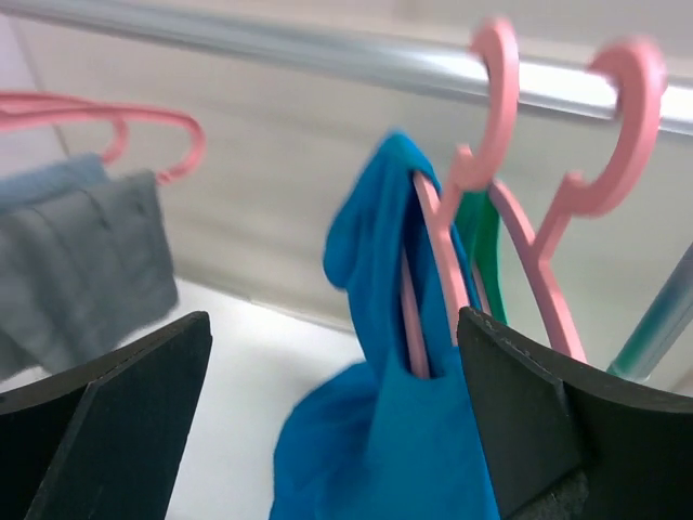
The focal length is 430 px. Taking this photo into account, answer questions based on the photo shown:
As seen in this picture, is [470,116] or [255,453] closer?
[470,116]

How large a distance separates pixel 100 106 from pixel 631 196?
2.047ft

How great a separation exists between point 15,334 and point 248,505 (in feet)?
1.26

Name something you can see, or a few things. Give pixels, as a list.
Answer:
- hanger [504,76]

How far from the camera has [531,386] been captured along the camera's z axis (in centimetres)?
8.8

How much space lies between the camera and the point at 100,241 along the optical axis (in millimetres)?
441

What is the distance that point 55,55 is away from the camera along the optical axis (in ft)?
2.38

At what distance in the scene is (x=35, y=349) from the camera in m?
0.41

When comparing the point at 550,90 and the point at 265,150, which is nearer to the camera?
the point at 550,90

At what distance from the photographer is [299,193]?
726 millimetres

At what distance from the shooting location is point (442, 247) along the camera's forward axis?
245mm

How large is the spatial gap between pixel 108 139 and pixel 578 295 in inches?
34.36

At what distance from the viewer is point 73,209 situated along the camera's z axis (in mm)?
419

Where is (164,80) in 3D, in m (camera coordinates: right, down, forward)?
(-0.295, -0.292, 0.679)

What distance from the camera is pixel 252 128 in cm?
67.7

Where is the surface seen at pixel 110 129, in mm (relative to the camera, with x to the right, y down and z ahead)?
(-439, -247, 784)

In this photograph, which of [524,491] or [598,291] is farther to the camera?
[598,291]

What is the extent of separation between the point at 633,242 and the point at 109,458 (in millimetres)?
668
